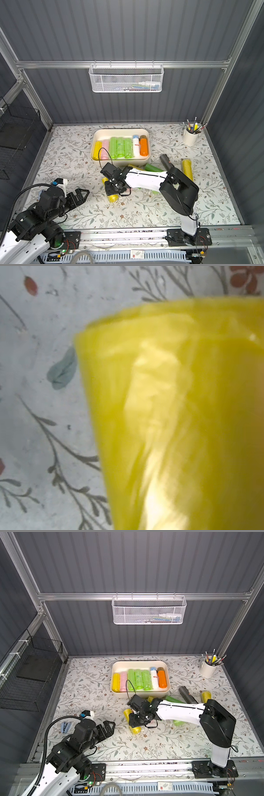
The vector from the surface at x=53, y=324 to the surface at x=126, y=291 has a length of 3.8 centimeters.
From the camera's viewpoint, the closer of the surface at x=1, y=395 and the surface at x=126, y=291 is the surface at x=126, y=291.
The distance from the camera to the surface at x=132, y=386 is 6.6 centimeters.
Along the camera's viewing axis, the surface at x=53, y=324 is 15.6 centimeters out.
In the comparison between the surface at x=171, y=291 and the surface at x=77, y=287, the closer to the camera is the surface at x=171, y=291.
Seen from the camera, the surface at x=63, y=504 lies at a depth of 16.5 centimeters.
